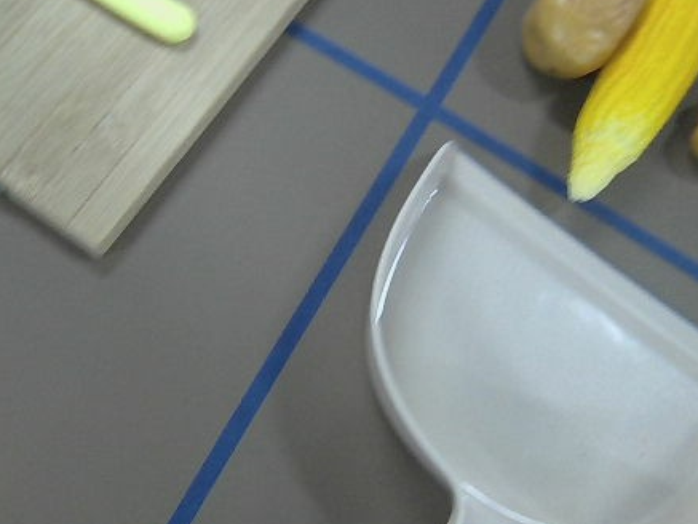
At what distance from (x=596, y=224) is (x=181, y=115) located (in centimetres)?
24.4

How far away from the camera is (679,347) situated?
42.7 cm

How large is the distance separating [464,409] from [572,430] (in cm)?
6.0

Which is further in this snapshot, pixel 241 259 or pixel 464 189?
pixel 464 189

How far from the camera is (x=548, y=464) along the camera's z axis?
1.305 feet

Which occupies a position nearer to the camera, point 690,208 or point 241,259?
point 241,259

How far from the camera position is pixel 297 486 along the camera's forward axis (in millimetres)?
372

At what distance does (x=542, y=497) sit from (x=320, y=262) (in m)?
0.170

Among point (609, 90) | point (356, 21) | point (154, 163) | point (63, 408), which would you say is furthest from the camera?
point (356, 21)

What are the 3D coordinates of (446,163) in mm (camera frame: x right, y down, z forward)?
(55, -55, 430)

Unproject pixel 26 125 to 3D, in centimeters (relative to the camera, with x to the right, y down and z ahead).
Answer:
(-16.9, -7.2, 38.2)

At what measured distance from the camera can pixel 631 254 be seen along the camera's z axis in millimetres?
441

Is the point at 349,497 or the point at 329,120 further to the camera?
the point at 329,120

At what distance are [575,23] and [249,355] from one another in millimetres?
253

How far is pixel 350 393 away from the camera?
1.279 ft

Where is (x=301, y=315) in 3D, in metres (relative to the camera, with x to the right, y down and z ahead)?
(-0.026, 0.029, 0.397)

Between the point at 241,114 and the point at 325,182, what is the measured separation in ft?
0.202

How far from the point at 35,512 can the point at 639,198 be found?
37.4 cm

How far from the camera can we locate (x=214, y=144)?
41.4cm

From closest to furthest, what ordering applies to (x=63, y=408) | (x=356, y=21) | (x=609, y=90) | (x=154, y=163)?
1. (x=63, y=408)
2. (x=154, y=163)
3. (x=609, y=90)
4. (x=356, y=21)

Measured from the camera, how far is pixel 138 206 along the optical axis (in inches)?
15.24

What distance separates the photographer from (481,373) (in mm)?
405

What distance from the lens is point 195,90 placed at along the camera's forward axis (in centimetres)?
40.3
